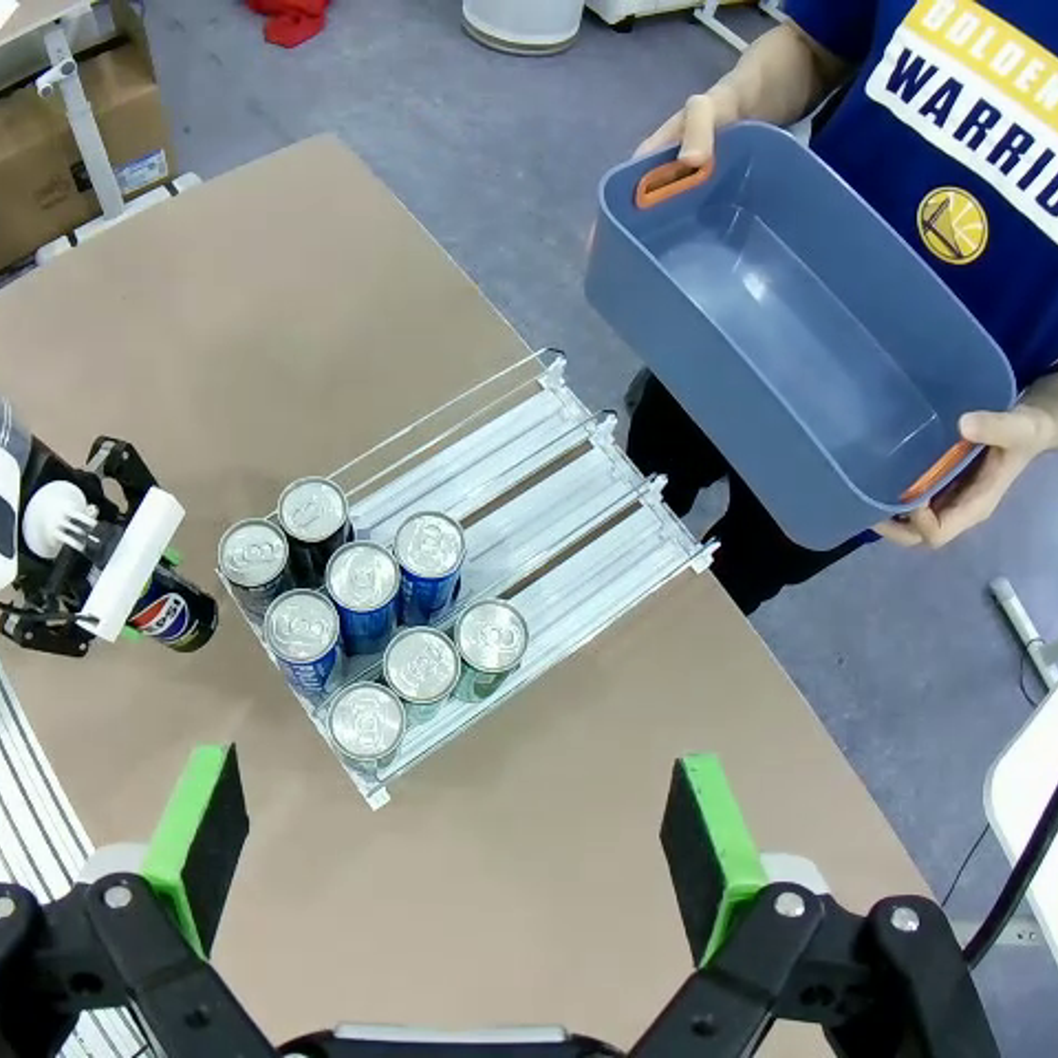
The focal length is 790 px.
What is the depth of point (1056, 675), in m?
1.64
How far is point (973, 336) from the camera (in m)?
0.47
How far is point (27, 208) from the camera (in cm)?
165.9
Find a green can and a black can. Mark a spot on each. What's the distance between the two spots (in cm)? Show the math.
Green can: pixel (490, 633), depth: about 53.8 cm
Black can: pixel (314, 512), depth: about 57.5 cm
Difference across the image: about 15.2 cm
Depth difference = 57.5 - 53.8 = 3.7 cm
Total distance = sqrt(difference across the image^2 + depth difference^2) = sqrt(15.2^2 + 3.7^2) = 15.6 cm
